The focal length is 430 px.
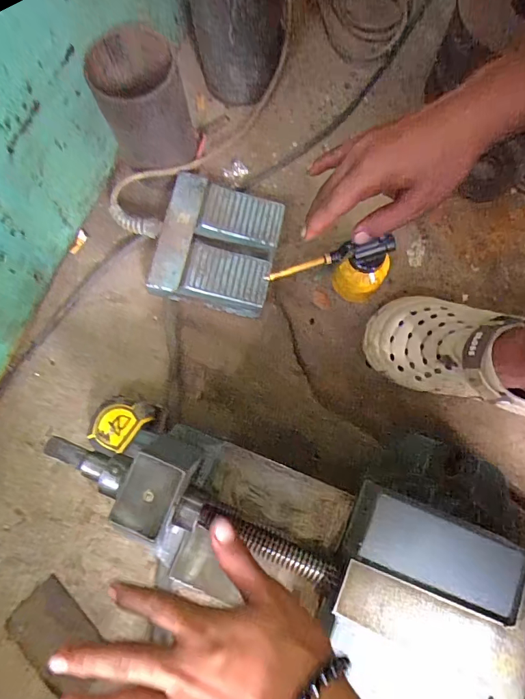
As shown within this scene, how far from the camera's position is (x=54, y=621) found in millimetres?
493

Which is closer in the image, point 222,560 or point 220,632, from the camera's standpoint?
point 220,632

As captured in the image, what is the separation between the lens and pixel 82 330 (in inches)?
23.13

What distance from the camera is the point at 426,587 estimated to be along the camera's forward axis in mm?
332

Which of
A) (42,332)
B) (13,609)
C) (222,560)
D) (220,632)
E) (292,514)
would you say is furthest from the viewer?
(42,332)

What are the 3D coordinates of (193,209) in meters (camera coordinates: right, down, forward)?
(-0.091, -0.185, 0.571)

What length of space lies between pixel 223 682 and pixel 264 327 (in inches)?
15.78

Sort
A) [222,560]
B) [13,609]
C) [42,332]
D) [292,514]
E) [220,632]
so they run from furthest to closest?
[42,332], [13,609], [292,514], [222,560], [220,632]

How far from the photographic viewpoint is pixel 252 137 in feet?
2.24

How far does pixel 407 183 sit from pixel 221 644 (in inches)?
12.92

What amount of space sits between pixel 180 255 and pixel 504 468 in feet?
1.58

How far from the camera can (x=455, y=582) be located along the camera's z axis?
332mm

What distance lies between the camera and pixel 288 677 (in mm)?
230

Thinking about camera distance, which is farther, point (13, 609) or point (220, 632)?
point (13, 609)

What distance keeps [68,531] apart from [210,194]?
46.4cm

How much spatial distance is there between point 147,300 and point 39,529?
0.32 meters

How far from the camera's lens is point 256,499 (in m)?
0.40

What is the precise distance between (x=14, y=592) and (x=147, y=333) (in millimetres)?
344

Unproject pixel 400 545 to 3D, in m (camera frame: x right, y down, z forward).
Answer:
(0.108, 0.154, 0.339)

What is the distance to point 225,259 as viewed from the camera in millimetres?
559

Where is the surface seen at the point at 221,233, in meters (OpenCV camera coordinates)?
(-0.055, -0.158, 0.585)

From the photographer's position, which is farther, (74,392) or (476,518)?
(74,392)

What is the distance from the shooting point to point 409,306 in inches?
21.11
